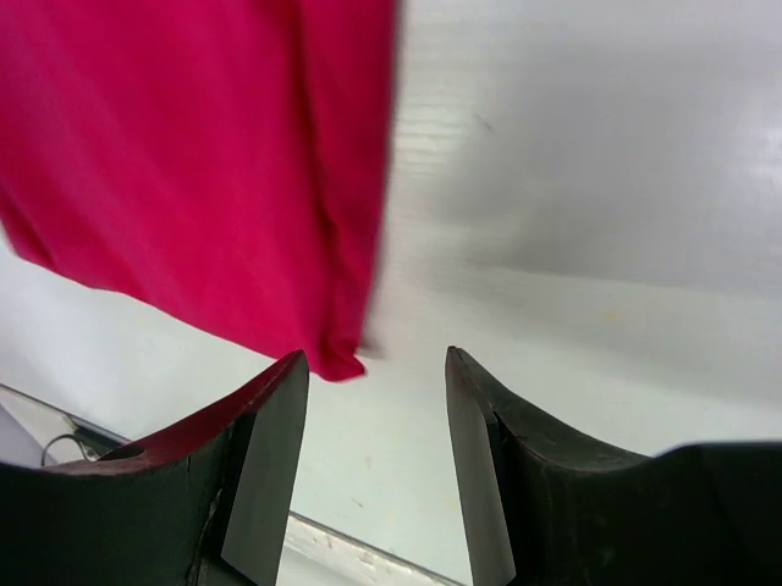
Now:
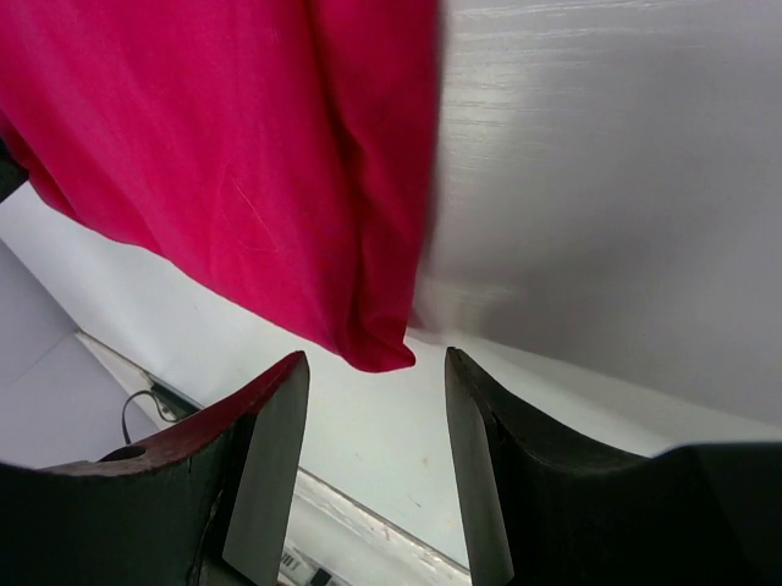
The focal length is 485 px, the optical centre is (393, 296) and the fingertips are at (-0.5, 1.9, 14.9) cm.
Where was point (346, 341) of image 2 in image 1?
[315, 357]
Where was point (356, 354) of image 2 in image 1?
[323, 366]
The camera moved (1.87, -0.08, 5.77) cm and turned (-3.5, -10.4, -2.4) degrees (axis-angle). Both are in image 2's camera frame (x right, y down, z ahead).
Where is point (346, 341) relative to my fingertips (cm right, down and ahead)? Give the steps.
Match in image 1: (315, 357)
Lens distortion: small
Corrected for the turn = (315, 357) rotated by (3.5, 10.4, 2.4) degrees = (402, 325)
Disparity in x = 402 - 346 = 56 px
Pixels from centre = 402 - 393 = 9 px
Depth = (focal length · move right - pixels from centre · move ahead) / disparity = (485 · 1.87 - 9 · 5.77) / 56 = (906.95 - 51.93) / 56 = 855.02 / 56 = 15.3 cm
Right of the camera = (x - centre x) · depth / focal length = (346 - 393) · 15.3 / 485 = -1.5 cm
Down from the camera = (y - centre y) · depth / focal length = (341 - 296) · 15.3 / 485 = 1.4 cm
From the fingertips = (right, down, depth) - fingertips = (-1.5, 1.4, 15.3) - (-0.5, 1.9, 14.9) = (-1.0, -0.5, 0.4) cm
Between the fingers? maybe
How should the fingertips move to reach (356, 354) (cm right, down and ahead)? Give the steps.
Match in image 1: (323, 366)
Lens distortion: small
Corrected for the turn = (323, 366) rotated by (3.5, 10.4, 2.4) degrees = (409, 334)
Disparity in x = 409 - 356 = 53 px
Pixels from centre = 409 - 393 = 16 px
Depth = (focal length · move right - pixels from centre · move ahead) / disparity = (485 · 1.87 - 16 · 5.77) / 53 = (906.95 - 92.32) / 53 = 814.63 / 53 = 15.4 cm
Right of the camera = (x - centre x) · depth / focal length = (356 - 393) · 15.4 / 485 = -1.2 cm
Down from the camera = (y - centre y) · depth / focal length = (354 - 296) · 15.4 / 485 = 1.8 cm
From the fingertips = (right, down, depth) - fingertips = (-1.2, 1.8, 15.4) - (-0.5, 1.9, 14.9) = (-0.7, -0.1, 0.5) cm
Between the fingers? yes
